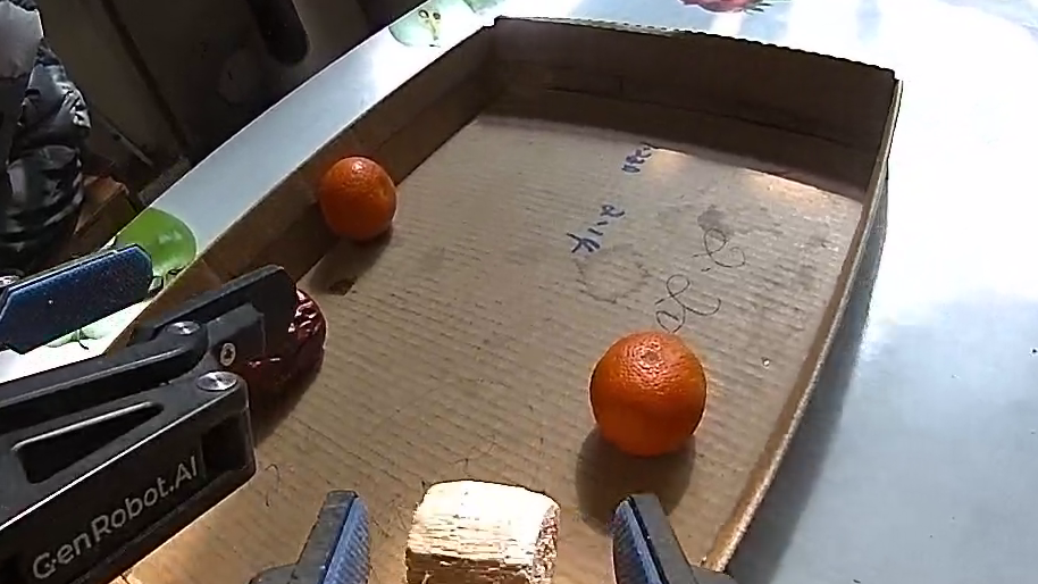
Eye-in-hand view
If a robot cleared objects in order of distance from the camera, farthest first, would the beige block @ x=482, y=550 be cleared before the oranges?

no

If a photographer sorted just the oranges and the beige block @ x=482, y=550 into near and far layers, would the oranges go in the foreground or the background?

the background

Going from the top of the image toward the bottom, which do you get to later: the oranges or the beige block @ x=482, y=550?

the beige block

